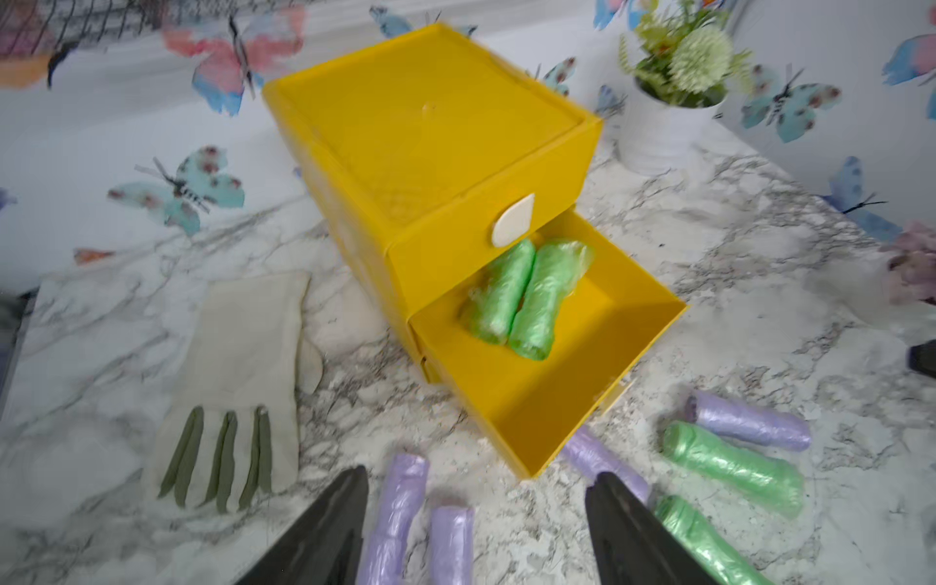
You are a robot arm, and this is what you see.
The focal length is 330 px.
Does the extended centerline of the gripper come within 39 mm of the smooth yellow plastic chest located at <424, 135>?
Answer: no
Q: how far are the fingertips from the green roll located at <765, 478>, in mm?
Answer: 350 mm
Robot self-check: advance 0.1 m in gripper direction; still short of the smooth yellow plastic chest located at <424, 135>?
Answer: yes
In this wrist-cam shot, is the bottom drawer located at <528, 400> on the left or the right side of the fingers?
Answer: right
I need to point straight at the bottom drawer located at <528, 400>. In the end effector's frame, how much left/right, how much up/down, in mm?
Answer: right: 50 mm, down: 122 mm
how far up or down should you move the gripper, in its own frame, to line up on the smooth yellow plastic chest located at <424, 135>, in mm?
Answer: up: 79 mm
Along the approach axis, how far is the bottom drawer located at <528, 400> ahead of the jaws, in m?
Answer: 0.162 m
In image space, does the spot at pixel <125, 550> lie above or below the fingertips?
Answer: below
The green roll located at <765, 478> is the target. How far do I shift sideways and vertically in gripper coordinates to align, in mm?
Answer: right: 267 mm, down: 183 mm
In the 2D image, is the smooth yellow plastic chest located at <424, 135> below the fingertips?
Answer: no
